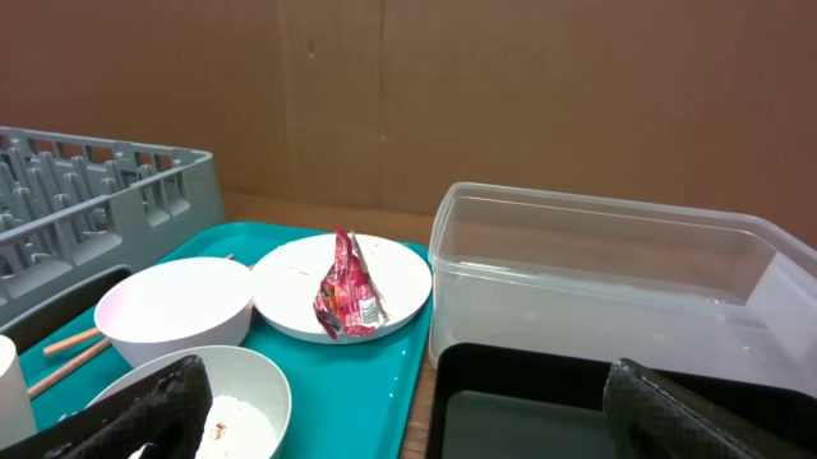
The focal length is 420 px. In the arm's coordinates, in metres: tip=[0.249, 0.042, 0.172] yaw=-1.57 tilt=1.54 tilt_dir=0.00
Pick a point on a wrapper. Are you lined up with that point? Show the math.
Wrapper: at (342, 287)
Spot straight below the gripper: below the image
Offset right in the image ≈ -0.052 m
Offset up in the image ≈ 0.251 m
Image right, in the arm's axes = (cos(yaw), sin(yaw)) = (cos(-1.57), sin(-1.57)) = (0.001, -1.000)
Image up, in the arm's axes = (-sin(yaw), cos(yaw)) = (1.000, 0.001)
Move = offset right × image right + offset up × image up = -0.052 × (0.001, -1.000) + 0.251 × (1.000, 0.001) = (0.251, 0.052) m
New position = tip + move = (0.249, 0.042) + (0.251, 0.052) = (0.500, 0.094) m
Distance to move = √(0.251² + 0.052²) = 0.256 m
Lined up (within 0.02 m)? 0.256 ≥ 0.02, so no
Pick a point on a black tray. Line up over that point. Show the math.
Black tray: at (536, 408)
Spot straight below the gripper: below the image
Offset right in the image ≈ 0.106 m
Offset up in the image ≈ 0.149 m
Image right, in the arm's axes = (cos(yaw), sin(yaw)) = (cos(-1.57), sin(-1.57)) = (0.001, -1.000)
Image up, in the arm's axes = (-sin(yaw), cos(yaw)) = (1.000, 0.001)
Move = offset right × image right + offset up × image up = 0.106 × (0.001, -1.000) + 0.149 × (1.000, 0.001) = (0.149, -0.106) m
New position = tip + move = (0.249, 0.042) + (0.149, -0.106) = (0.398, -0.064) m
Distance to move = √(0.149² + (-0.106)²) = 0.183 m
Lined up before the move (within 0.02 m)? 0.183 ≥ 0.02, so no
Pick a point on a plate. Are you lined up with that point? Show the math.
Plate: at (402, 287)
Spot straight below the gripper: below the image
Offset right in the image ≈ 0.004 m
Offset up in the image ≈ 0.294 m
Image right, in the arm's axes = (cos(yaw), sin(yaw)) = (cos(-1.57), sin(-1.57)) = (0.001, -1.000)
Image up, in the arm's axes = (-sin(yaw), cos(yaw)) = (1.000, 0.001)
Move = offset right × image right + offset up × image up = 0.004 × (0.001, -1.000) + 0.294 × (1.000, 0.001) = (0.294, -0.004) m
New position = tip + move = (0.249, 0.042) + (0.294, -0.004) = (0.543, 0.038) m
Distance to move = √(0.294² + (-0.004)²) = 0.294 m
Lined up (within 0.02 m)? 0.294 ≥ 0.02, so no
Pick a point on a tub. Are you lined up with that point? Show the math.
Tub: at (600, 268)
Spot straight below the gripper: below the image
Offset right in the image ≈ 0.229 m
Offset up in the image ≈ 0.335 m
Image right, in the arm's axes = (cos(yaw), sin(yaw)) = (cos(-1.57), sin(-1.57)) = (0.001, -1.000)
Image up, in the arm's axes = (-sin(yaw), cos(yaw)) = (1.000, 0.001)
Move = offset right × image right + offset up × image up = 0.229 × (0.001, -1.000) + 0.335 × (1.000, 0.001) = (0.335, -0.229) m
New position = tip + move = (0.249, 0.042) + (0.335, -0.229) = (0.584, -0.187) m
Distance to move = √(0.335² + (-0.229)²) = 0.406 m
Lined up (within 0.02 m)? 0.406 ≥ 0.02, so no
